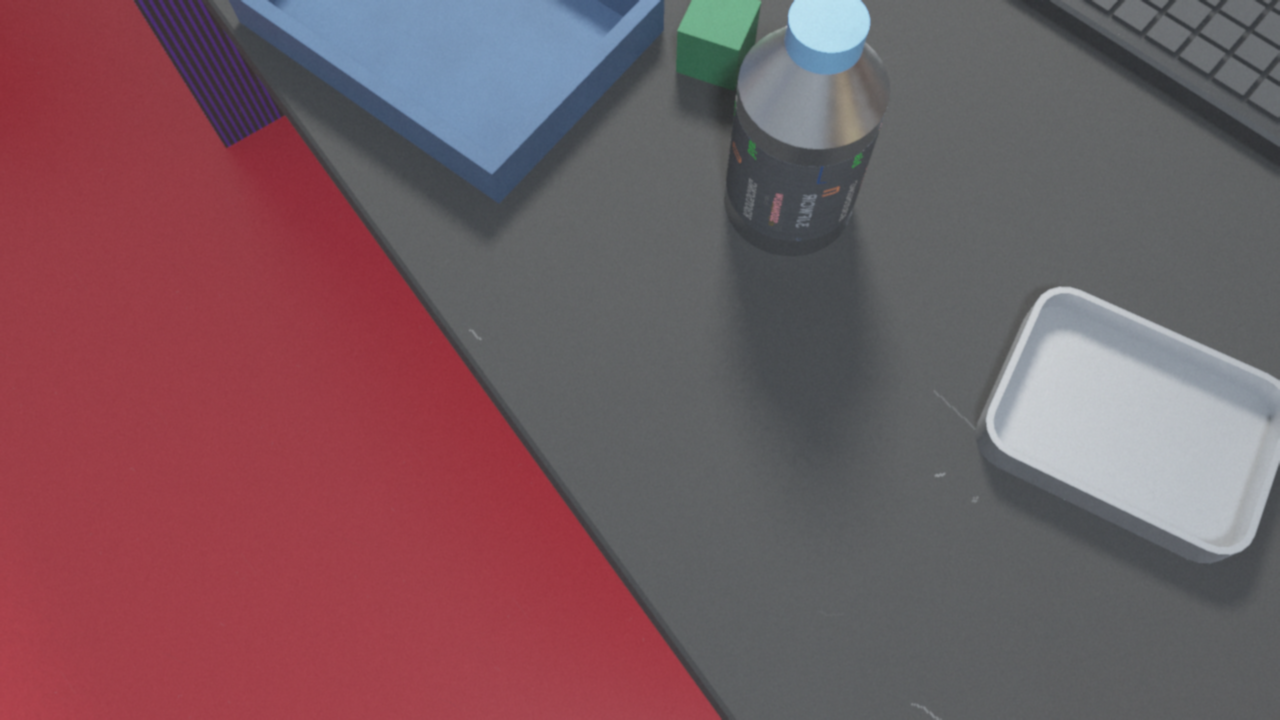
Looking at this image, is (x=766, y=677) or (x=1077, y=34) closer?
(x=766, y=677)

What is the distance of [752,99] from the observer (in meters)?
0.44

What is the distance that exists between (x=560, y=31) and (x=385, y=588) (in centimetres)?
94.4

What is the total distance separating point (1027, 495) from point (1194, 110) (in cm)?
22.3

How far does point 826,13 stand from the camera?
0.41 metres

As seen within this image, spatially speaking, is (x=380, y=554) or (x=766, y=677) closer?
(x=766, y=677)

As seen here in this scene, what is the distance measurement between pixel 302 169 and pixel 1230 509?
4.520 ft

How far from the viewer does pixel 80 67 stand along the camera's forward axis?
165.2cm

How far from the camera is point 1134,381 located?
0.49 metres

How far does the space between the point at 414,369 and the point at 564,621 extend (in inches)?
15.34

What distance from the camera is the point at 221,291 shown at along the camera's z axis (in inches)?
59.30

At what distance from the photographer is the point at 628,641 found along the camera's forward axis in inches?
52.06

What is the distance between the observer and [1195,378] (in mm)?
488

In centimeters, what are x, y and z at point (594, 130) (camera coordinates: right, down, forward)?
(-2.2, -11.3, 54.3)

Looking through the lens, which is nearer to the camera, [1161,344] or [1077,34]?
[1161,344]

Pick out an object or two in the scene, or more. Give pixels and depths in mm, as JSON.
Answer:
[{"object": "block", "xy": [716, 39], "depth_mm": 525}]

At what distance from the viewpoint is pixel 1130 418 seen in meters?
0.48

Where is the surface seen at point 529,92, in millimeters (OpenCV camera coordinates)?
(-55, -133, 549)
